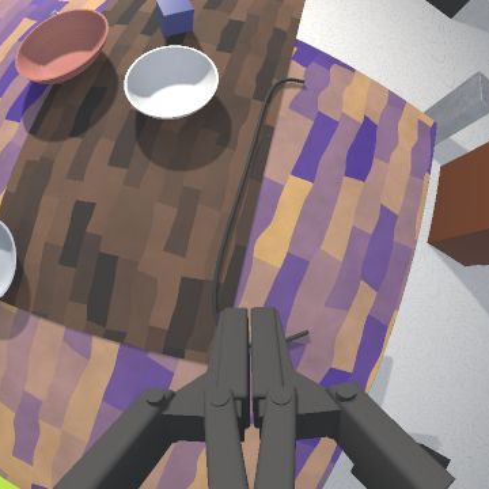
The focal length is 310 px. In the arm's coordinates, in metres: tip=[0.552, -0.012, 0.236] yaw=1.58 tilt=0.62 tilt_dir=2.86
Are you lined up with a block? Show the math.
Block: at (174, 16)
Where the gripper would land if it went straight down: (212, 299)
Error right in the picture ≈ -0.058 m
Error up in the picture ≈ 0.350 m
Picture right, in the arm's axes = (cos(yaw), sin(yaw)) = (cos(1.58), sin(1.58)) = (-0.009, 1.000)
Picture up, in the arm's axes = (-sin(yaw), cos(yaw)) = (-1.000, -0.009)
Move = error right × picture right + error up × picture up = -0.058 × (-0.009, 1.000) + 0.350 × (-1.000, -0.009) = (-0.349, -0.061) m
New position = tip + move = (0.552, -0.012) + (-0.349, -0.061) = (0.203, -0.073) m
Length of the move = √((-0.349)² + (-0.061)²) = 0.354 m
Lined up (within 0.02 m)? 0.354 ≥ 0.02, so no
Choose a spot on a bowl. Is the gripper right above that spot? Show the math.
Bowl: at (171, 82)
Where the gripper would land if it went straight down: (212, 299)
Error right in the picture ≈ -0.052 m
Error up in the picture ≈ 0.257 m
Picture right, in the arm's axes = (cos(yaw), sin(yaw)) = (cos(1.58), sin(1.58)) = (-0.009, 1.000)
Picture up, in the arm's axes = (-sin(yaw), cos(yaw)) = (-1.000, -0.009)
Move = error right × picture right + error up × picture up = -0.052 × (-0.009, 1.000) + 0.257 × (-1.000, -0.009) = (-0.257, -0.054) m
New position = tip + move = (0.552, -0.012) + (-0.257, -0.054) = (0.295, -0.066) m
Length of the move = √((-0.257)² + (-0.054)²) = 0.263 m
Lined up (within 0.02 m)? 0.263 ≥ 0.02, so no
